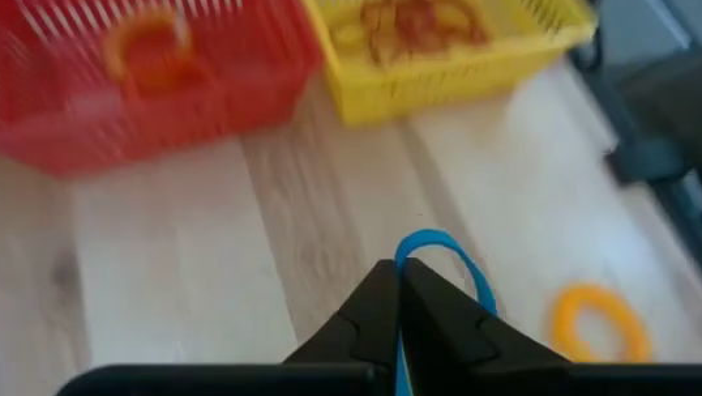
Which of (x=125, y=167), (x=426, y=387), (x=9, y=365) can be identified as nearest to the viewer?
(x=426, y=387)

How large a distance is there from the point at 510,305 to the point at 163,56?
23.7 cm

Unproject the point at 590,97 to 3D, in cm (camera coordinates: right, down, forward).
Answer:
(16.5, -6.9, 28.4)

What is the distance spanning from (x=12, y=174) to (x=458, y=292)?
0.235m

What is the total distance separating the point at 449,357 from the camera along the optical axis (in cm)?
6.4

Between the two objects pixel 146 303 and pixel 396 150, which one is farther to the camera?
pixel 396 150

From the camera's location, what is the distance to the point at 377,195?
9.25 inches

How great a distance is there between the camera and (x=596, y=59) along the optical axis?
0.974 ft

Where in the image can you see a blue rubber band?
(445, 255)

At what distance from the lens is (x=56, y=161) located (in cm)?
19.5

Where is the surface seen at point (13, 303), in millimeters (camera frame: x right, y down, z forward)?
(-152, 48, 192)

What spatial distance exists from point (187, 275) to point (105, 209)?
0.055m

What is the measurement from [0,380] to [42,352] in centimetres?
1.7

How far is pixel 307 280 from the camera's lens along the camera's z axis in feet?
0.693

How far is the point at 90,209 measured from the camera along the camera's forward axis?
0.700 ft

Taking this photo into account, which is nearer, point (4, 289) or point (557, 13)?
point (4, 289)

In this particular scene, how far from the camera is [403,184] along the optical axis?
0.239m

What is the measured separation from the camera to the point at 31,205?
21.0cm
